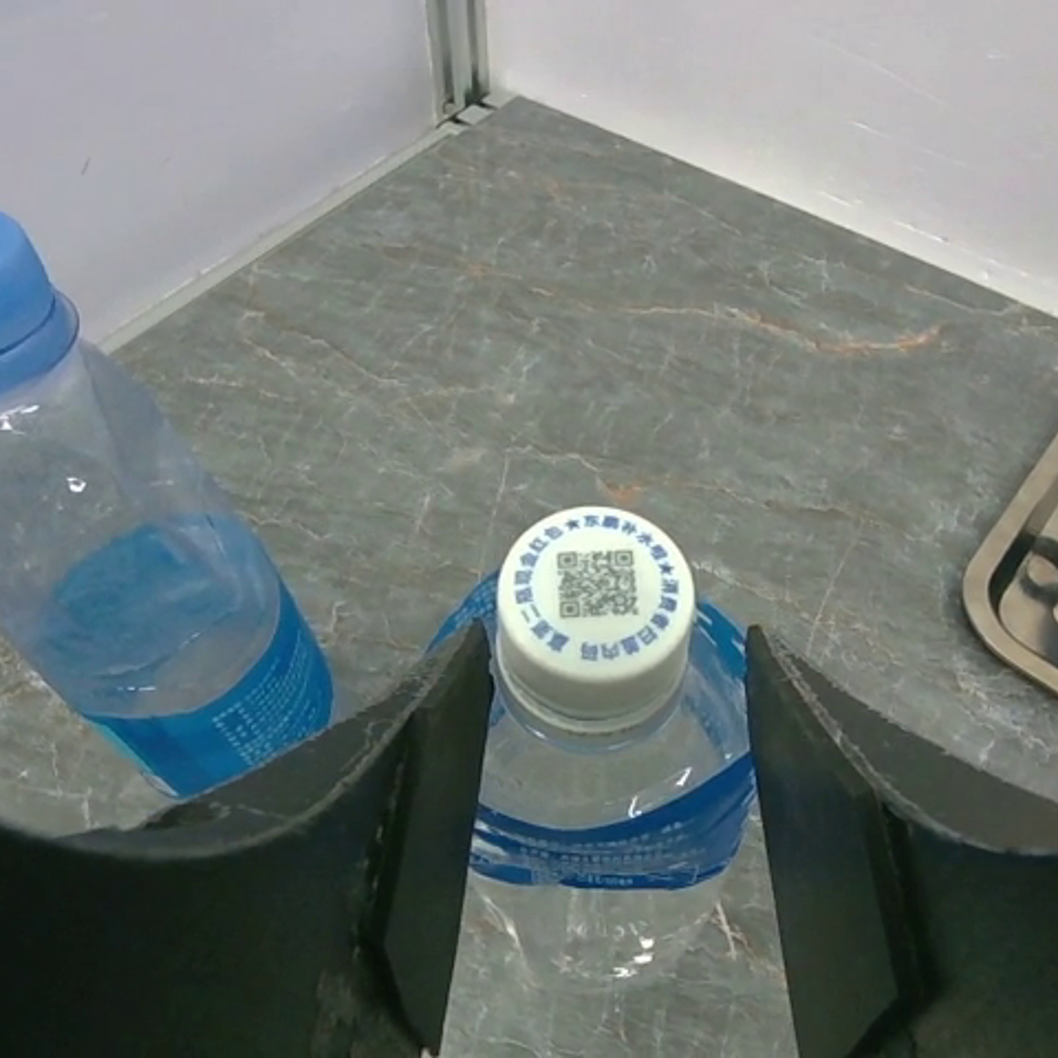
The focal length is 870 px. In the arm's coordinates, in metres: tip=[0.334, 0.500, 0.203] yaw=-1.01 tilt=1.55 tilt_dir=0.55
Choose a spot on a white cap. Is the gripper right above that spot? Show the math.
White cap: pixel (596, 596)
Spot straight below the gripper: (617, 650)
Offset right in the image ≈ -0.005 m
Offset up in the image ≈ -0.003 m
Image right, in the arm's axes = (cos(yaw), sin(yaw)) = (cos(-1.01), sin(-1.01)) = (0.532, -0.847)
Image up, in the arm's axes = (-sin(yaw), cos(yaw)) = (0.847, 0.532)
Move = offset right × image right + offset up × image up = -0.005 × (0.532, -0.847) + (-0.003) × (0.847, 0.532) = (-0.005, 0.003) m
Goal = tip + move = (0.334, 0.500) + (-0.005, 0.003) = (0.329, 0.503) m
Distance to move = √((-0.005)² + 0.003²) = 0.006 m
Lined up (within 0.02 m)? 0.006 < 0.02, so yes
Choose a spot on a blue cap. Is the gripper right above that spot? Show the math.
Blue cap: pixel (3, 325)
Spot straight below the gripper: (617, 650)
Offset right in the image ≈ -0.104 m
Offset up in the image ≈ 0.038 m
Image right, in the arm's axes = (cos(yaw), sin(yaw)) = (cos(-1.01), sin(-1.01)) = (0.532, -0.847)
Image up, in the arm's axes = (-sin(yaw), cos(yaw)) = (0.847, 0.532)
Move = offset right × image right + offset up × image up = -0.104 × (0.532, -0.847) + 0.038 × (0.847, 0.532) = (-0.023, 0.108) m
Goal = tip + move = (0.334, 0.500) + (-0.023, 0.108) = (0.311, 0.608) m
Distance to move = √((-0.023)² + 0.108²) = 0.110 m
Lined up (within 0.02 m)? 0.110 ≥ 0.02, so no
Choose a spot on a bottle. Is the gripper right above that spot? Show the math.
Bottle: pixel (87, 527)
Spot straight below the gripper: (617, 650)
Offset right in the image ≈ -0.106 m
Offset up in the image ≈ 0.031 m
Image right, in the arm's axes = (cos(yaw), sin(yaw)) = (cos(-1.01), sin(-1.01)) = (0.532, -0.847)
Image up, in the arm's axes = (-sin(yaw), cos(yaw)) = (0.847, 0.532)
Move = offset right × image right + offset up × image up = -0.106 × (0.532, -0.847) + 0.031 × (0.847, 0.532) = (-0.030, 0.106) m
Goal = tip + move = (0.334, 0.500) + (-0.030, 0.106) = (0.304, 0.606) m
Distance to move = √((-0.030)² + 0.106²) = 0.110 m
Lined up (within 0.02 m)? 0.110 ≥ 0.02, so no
